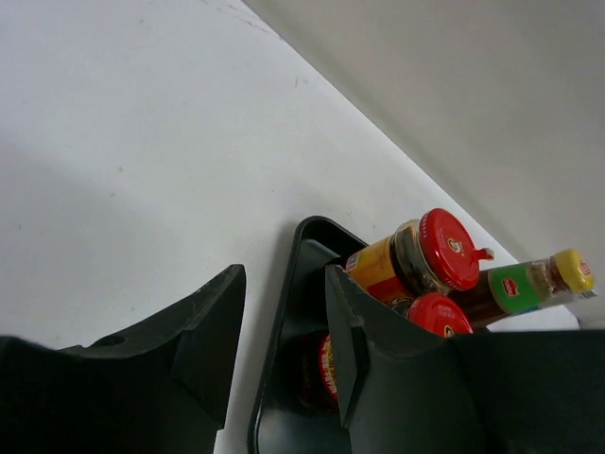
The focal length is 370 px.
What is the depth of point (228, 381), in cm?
11.5
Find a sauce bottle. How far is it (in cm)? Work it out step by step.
Location: (558, 279)
Opposite edges: (514, 264), (528, 311)
Span in the image = √((528 - 514)² + (311 - 264)²) = 49 px
Actual span ≈ 4.0 cm
Depth = focal length × actual span / span in the image = 370 × 4.0 / 49 = 30.2 cm
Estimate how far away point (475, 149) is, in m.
0.606
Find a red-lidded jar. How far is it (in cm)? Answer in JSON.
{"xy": [431, 254], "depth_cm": 26.3}
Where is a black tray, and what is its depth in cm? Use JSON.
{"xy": [285, 427], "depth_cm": 28.1}
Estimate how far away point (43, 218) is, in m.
0.238
